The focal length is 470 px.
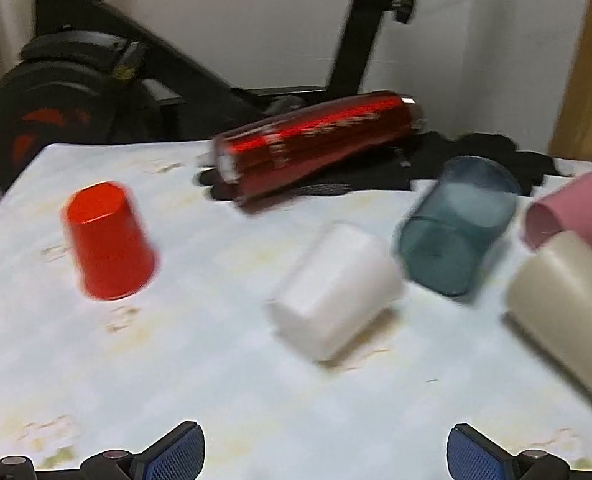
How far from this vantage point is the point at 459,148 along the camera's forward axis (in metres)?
0.462

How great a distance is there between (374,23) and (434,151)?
0.393 metres

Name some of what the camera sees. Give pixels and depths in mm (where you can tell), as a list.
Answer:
- beige cup (584, 316): 233 mm
- white cup (336, 291): 254 mm
- exercise bike (96, 74): 778 mm
- red cup (109, 241): 298 mm
- red metallic bottle (317, 145): 389 mm
- teal see-through cup (457, 235)

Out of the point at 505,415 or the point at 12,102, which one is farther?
the point at 12,102

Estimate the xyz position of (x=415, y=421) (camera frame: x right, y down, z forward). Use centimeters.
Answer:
(6.8, 10.2, 24.3)

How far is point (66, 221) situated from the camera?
290 millimetres

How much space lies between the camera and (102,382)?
0.266m

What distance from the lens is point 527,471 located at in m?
0.088

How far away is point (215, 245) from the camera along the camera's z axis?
362 mm

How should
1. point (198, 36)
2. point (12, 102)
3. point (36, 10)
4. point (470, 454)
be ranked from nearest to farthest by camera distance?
point (470, 454) < point (36, 10) < point (12, 102) < point (198, 36)

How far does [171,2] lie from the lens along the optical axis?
96.9 cm

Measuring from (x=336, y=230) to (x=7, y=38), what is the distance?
3.853 ft

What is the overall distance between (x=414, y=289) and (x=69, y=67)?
775 millimetres

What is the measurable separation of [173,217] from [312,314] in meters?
0.194

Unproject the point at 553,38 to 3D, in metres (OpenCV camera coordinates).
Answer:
(0.359, -0.311, 0.556)

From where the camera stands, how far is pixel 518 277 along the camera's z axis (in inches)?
10.33

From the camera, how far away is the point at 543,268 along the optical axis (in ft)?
0.827

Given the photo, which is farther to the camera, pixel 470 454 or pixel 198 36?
pixel 198 36
